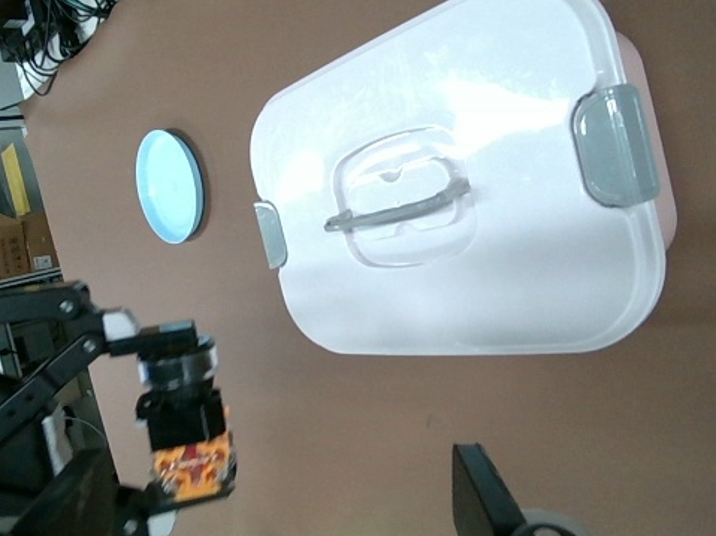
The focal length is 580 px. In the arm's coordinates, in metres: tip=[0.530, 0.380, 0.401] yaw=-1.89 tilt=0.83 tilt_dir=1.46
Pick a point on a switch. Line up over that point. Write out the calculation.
Switch: pixel (187, 441)
Spot straight below the gripper: (618, 265)
Gap right in the picture ≈ -0.100 m
Gap up in the picture ≈ -0.055 m
Picture right, in the arm's axes = (cos(yaw), sin(yaw)) = (cos(-1.89), sin(-1.89)) = (-0.314, -0.949)
Picture up, in the arm's axes = (-sin(yaw), cos(yaw)) = (0.949, -0.314)
Move = gap right × picture right + gap up × picture up = -0.100 × (-0.314, -0.949) + (-0.055) × (0.949, -0.314) = (-0.021, 0.112) m
New position = tip + move = (0.530, 0.380) + (-0.021, 0.112) = (0.509, 0.492) m
Distance to move = √((-0.021)² + 0.112²) = 0.114 m
Already lined up (within 0.02 m)? 0.114 ≥ 0.02, so no
